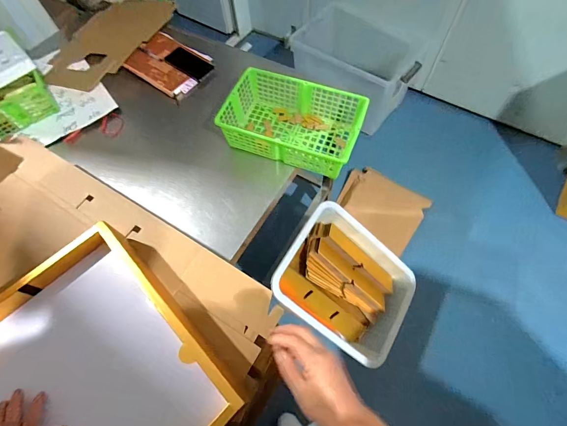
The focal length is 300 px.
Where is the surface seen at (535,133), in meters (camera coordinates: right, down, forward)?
(1.326, -0.417, 1.597)

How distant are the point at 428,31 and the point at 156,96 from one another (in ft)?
4.384

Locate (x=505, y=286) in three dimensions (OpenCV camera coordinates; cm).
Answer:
(98.9, 32.7, 135.2)

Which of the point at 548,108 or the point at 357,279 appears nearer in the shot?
the point at 357,279

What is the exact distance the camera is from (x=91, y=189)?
65.4 centimetres

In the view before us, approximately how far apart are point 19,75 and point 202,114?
508mm

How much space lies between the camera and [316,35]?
5.090ft

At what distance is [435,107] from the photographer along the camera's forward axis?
166.6 cm

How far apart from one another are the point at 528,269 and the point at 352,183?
873 mm

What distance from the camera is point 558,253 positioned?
1.356m

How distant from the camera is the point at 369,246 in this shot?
3.758ft

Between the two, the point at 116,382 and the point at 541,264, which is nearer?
the point at 116,382

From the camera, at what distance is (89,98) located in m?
0.883

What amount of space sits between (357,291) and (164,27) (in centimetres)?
113.1

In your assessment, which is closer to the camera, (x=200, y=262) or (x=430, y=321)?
(x=200, y=262)

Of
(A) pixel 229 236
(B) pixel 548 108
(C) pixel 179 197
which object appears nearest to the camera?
(A) pixel 229 236

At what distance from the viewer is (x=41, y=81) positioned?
0.886 meters

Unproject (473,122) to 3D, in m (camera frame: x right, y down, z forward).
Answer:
(0.999, -0.474, 1.599)

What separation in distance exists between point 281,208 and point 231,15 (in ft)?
4.253

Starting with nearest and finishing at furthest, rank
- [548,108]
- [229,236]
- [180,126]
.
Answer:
[229,236]
[180,126]
[548,108]

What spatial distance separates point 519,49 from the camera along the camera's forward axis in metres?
1.316

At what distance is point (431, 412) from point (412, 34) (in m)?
1.712

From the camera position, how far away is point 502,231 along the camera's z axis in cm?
143.4
